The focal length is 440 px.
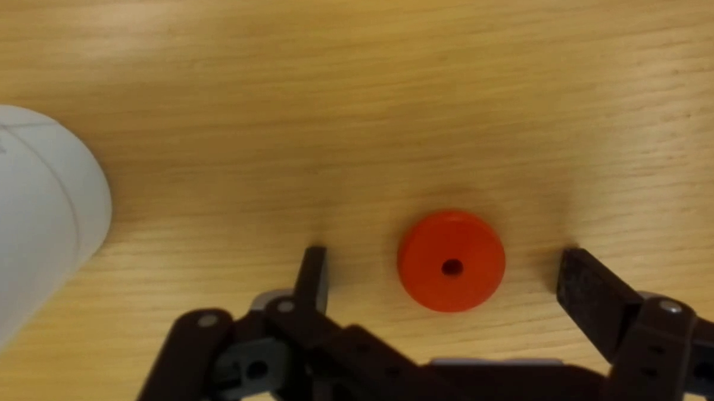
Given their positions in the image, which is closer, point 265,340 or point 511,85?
point 265,340

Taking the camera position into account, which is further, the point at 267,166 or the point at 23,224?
the point at 267,166

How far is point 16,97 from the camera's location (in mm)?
141

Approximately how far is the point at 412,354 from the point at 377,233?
5.4 cm

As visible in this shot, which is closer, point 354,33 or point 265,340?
point 265,340

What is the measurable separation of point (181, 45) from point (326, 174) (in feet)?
0.195

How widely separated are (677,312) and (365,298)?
0.096 meters

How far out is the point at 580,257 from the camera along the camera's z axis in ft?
0.477

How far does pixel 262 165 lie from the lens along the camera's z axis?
0.482ft

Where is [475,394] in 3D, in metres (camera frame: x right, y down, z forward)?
(0.023, 0.038, 0.086)

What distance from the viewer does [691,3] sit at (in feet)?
0.424

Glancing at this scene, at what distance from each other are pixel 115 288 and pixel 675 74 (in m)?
0.205

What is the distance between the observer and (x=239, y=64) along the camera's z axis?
0.136m

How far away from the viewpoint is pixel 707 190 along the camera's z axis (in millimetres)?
149

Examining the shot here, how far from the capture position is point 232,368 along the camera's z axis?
0.356 ft

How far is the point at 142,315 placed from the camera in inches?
6.55

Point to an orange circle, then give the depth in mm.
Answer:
[451,267], 152 mm

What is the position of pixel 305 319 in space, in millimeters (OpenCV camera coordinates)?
(-13, 30, 110)
